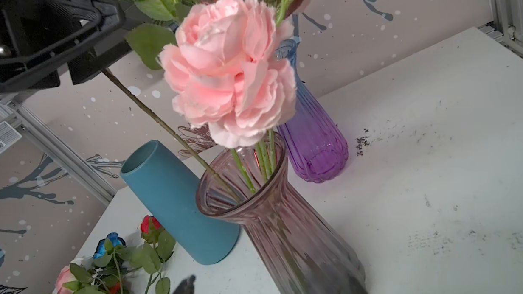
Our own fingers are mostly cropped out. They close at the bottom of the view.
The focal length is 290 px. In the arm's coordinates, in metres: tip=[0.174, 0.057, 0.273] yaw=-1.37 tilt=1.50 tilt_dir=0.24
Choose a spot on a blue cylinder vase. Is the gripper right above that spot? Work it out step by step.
Blue cylinder vase: pixel (178, 203)
Spot straight below the gripper: below the picture
Offset right in the picture ≈ -0.232 m
Offset up in the picture ≈ 0.261 m
Picture right, in the arm's axes = (cos(yaw), sin(yaw)) = (cos(-1.37), sin(-1.37)) = (0.199, -0.980)
Picture up, in the arm's axes = (-sin(yaw), cos(yaw)) = (0.980, 0.199)
Move = offset right * picture right + offset up * picture up = -0.232 * (0.199, -0.980) + 0.261 * (0.980, 0.199) = (0.210, 0.279) m
Target = tip + move = (0.174, 0.057) + (0.210, 0.279) = (0.384, 0.336) m
Distance to move = sqrt(0.210^2 + 0.279^2) = 0.349 m
Lined up (within 0.02 m)? 0.349 >= 0.02, so no
